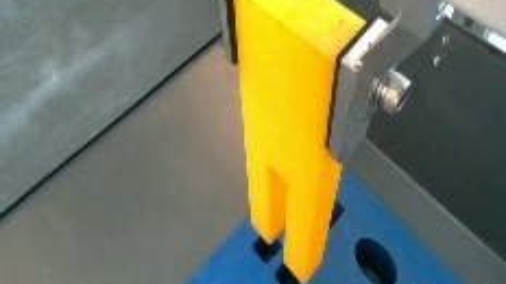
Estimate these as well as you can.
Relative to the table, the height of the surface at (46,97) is 4.7 cm.
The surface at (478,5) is 32.5 cm above the table.
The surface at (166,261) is 0.0 cm above the table.
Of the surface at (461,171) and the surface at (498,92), the surface at (461,171) is lower.
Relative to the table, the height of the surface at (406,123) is 4.7 cm.
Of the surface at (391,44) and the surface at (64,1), the surface at (391,44) is higher.
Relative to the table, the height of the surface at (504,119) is 10.9 cm.
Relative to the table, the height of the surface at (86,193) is 0.0 cm.
